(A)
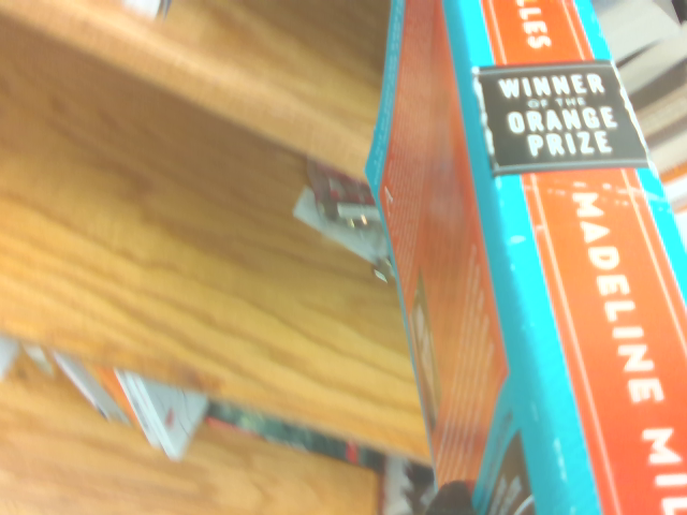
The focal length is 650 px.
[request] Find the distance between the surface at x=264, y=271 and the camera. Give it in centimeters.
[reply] 68.4 cm.
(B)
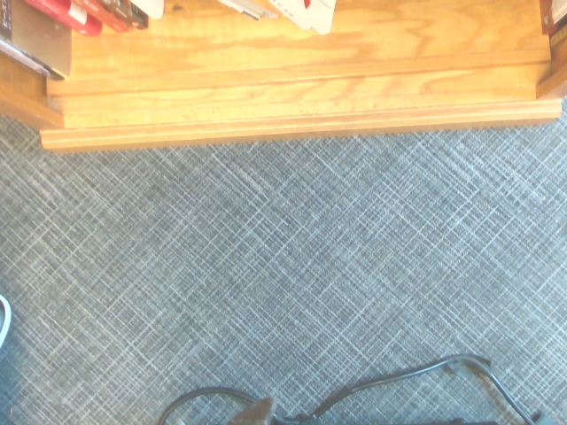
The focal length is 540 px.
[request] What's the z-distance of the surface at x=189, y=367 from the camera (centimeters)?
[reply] 41.9 cm.
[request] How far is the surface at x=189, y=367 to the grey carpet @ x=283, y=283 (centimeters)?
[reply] 9.8 cm.
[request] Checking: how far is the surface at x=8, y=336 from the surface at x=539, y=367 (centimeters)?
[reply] 41.0 cm.
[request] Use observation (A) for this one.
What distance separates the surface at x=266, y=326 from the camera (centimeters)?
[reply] 65.0 cm.
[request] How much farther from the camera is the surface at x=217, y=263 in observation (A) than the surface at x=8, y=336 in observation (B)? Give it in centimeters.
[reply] 24.9 cm.
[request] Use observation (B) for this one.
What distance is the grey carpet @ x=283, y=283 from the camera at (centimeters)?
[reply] 42.2 cm.
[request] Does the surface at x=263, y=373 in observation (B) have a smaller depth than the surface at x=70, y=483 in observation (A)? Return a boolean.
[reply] True
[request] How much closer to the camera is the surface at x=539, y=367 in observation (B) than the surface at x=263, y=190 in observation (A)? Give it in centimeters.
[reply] 32.5 cm.
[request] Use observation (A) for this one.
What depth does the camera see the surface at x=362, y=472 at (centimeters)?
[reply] 100.1 cm.
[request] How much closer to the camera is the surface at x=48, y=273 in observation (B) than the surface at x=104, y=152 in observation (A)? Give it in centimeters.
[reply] 25.1 cm.
